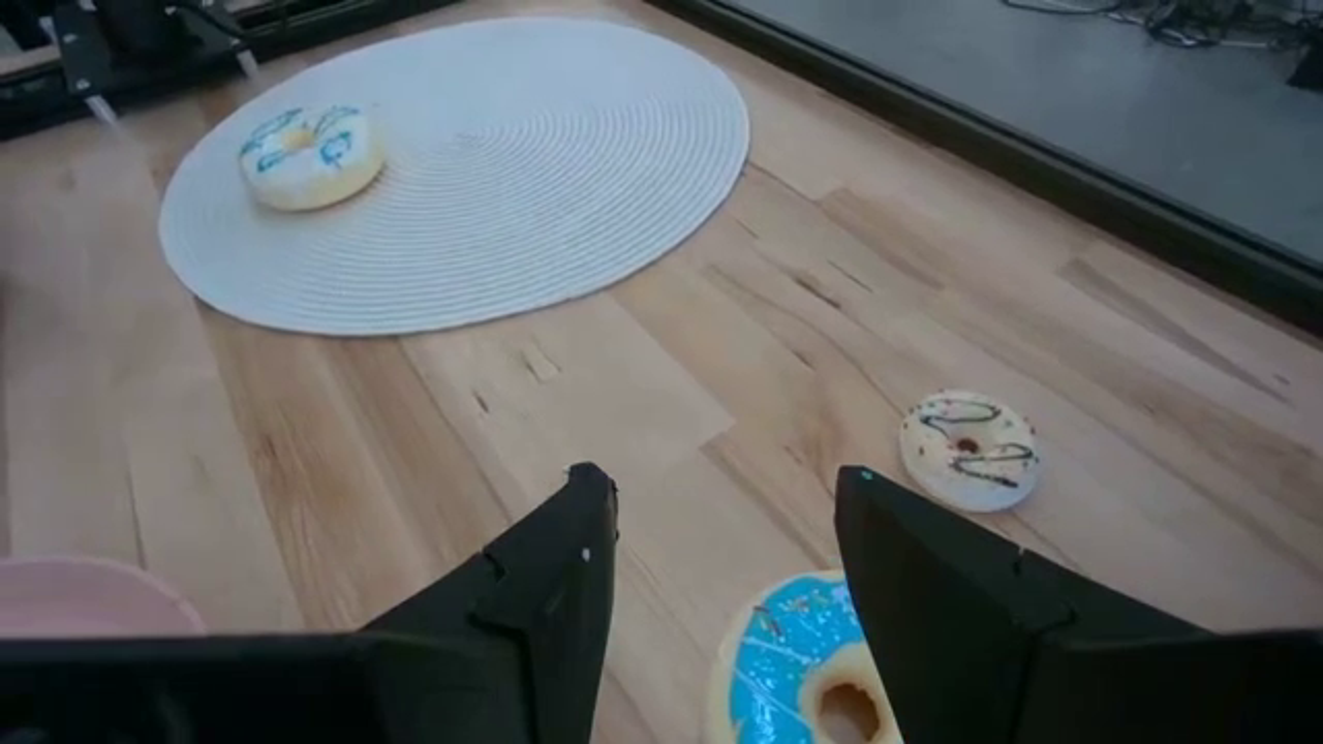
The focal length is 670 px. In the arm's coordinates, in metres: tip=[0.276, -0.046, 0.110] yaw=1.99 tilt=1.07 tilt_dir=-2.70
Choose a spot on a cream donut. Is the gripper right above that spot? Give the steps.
Cream donut: pixel (311, 153)
Going straight down, the gripper lands at: (721, 677)
Gap right in the image ≈ -0.220 m
Gap up in the image ≈ 0.287 m
Image right, in the arm's axes = (cos(yaw), sin(yaw)) = (cos(1.99), sin(1.99)) = (-0.407, 0.913)
Image up, in the arm's axes = (-sin(yaw), cos(yaw)) = (-0.913, -0.407)
Move = gap right × image right + gap up × image up = -0.220 × (-0.407, 0.913) + 0.287 × (-0.913, -0.407) = (-0.172, -0.318) m
Target = tip + move = (0.276, -0.046) + (-0.172, -0.318) = (0.104, -0.364) m
Length of the move = √((-0.172)² + (-0.318)²) = 0.362 m
Lined up (within 0.02 m)? 0.362 ≥ 0.02, so no
